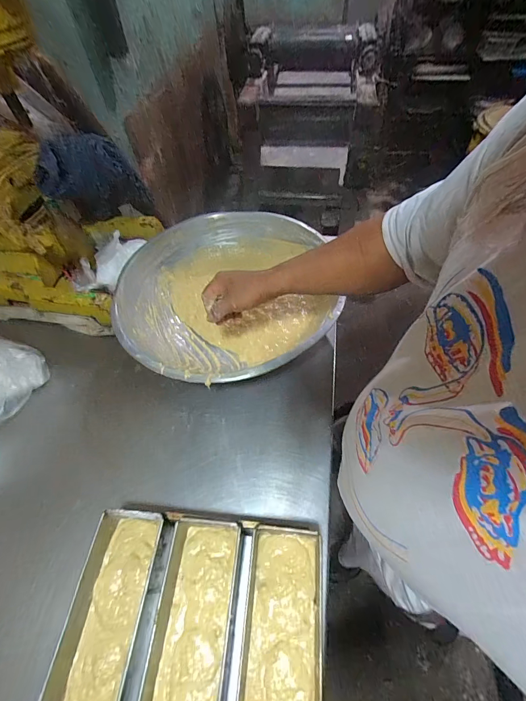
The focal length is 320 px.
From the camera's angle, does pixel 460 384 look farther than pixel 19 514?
No

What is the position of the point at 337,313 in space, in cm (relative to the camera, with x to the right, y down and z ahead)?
(14.1, -6.9, 59.7)

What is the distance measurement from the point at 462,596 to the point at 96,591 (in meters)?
0.47

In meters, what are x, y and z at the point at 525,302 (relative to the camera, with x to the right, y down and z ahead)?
(0.153, -0.028, 0.185)

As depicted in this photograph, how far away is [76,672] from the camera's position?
0.40 metres

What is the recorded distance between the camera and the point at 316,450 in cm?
59.1

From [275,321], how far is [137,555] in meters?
0.49

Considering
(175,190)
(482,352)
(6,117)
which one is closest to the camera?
(482,352)

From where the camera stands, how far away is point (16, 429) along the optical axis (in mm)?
683

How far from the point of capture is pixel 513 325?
0.19 meters

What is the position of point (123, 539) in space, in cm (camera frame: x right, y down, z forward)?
(-21.3, 28.9, 48.4)

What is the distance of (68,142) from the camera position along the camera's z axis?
77.1 cm

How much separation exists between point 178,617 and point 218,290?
1.548ft

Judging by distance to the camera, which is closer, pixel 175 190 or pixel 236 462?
pixel 236 462

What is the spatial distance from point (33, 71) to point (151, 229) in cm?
39.6

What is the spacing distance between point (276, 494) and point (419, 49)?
2.194ft

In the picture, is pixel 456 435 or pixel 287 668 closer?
pixel 456 435

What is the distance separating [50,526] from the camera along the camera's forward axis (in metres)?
0.60

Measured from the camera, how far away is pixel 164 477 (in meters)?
0.56

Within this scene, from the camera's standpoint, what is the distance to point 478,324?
0.21 meters

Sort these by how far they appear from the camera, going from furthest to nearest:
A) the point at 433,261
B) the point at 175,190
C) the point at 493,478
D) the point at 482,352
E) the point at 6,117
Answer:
1. the point at 175,190
2. the point at 6,117
3. the point at 433,261
4. the point at 482,352
5. the point at 493,478

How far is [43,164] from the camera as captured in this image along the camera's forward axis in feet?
2.46

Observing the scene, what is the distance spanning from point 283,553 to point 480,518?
13.98 inches
